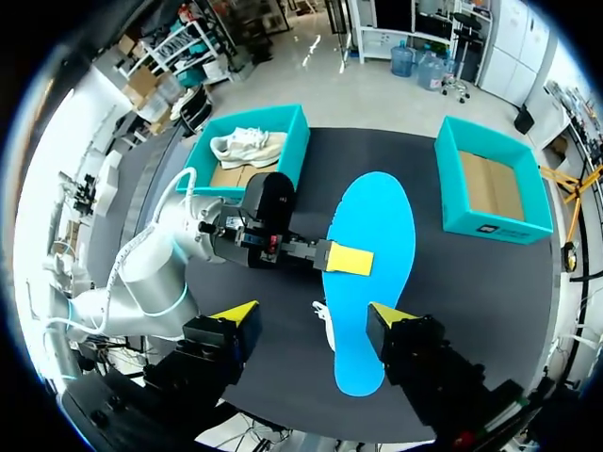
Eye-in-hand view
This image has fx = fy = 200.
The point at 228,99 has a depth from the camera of 84.3 inches.
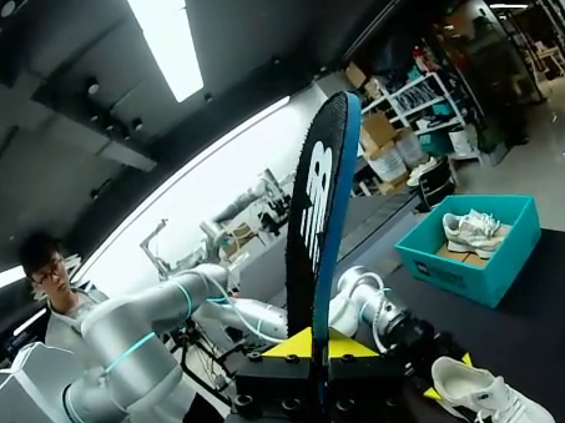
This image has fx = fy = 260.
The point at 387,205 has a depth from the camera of 62.4 inches.
